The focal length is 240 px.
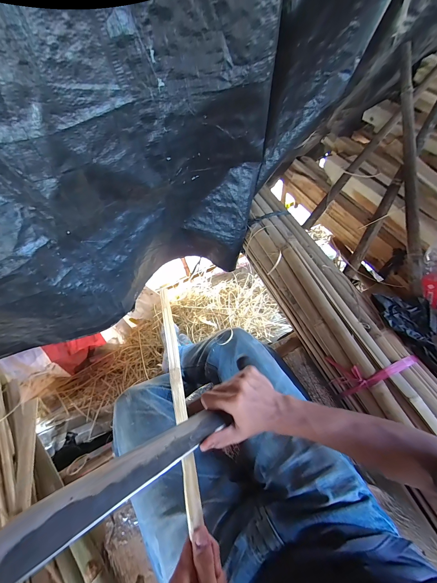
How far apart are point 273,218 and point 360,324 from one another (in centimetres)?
38.3

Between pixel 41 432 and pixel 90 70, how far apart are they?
114.6cm

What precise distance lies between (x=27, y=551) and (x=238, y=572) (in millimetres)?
298

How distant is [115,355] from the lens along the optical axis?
3.606 ft

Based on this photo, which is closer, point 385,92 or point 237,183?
point 237,183

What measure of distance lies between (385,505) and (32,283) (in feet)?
2.77

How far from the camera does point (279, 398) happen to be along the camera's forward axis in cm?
38.8

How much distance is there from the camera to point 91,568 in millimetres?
433

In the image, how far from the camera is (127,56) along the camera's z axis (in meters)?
0.37

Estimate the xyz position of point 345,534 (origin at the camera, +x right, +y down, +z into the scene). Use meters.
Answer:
(0.182, 0.349, 0.351)

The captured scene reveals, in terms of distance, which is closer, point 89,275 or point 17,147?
point 17,147

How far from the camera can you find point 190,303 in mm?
1209

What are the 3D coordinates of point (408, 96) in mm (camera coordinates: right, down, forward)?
(502, -514, 644)

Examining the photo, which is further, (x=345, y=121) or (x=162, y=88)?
(x=345, y=121)

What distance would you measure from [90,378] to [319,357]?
0.97 metres

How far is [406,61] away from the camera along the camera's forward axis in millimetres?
667

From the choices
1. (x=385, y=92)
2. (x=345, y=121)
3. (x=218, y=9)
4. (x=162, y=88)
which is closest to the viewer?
(x=218, y=9)

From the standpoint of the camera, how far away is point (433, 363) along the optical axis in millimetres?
520

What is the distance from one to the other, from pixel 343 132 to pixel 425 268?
0.73 metres

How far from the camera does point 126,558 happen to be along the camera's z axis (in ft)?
1.50

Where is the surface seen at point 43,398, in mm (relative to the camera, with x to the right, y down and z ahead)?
(-737, 452, 1030)

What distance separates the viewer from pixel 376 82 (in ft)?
2.53

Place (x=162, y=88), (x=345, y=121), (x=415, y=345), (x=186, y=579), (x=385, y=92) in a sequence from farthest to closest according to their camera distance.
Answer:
(x=345, y=121)
(x=385, y=92)
(x=415, y=345)
(x=162, y=88)
(x=186, y=579)
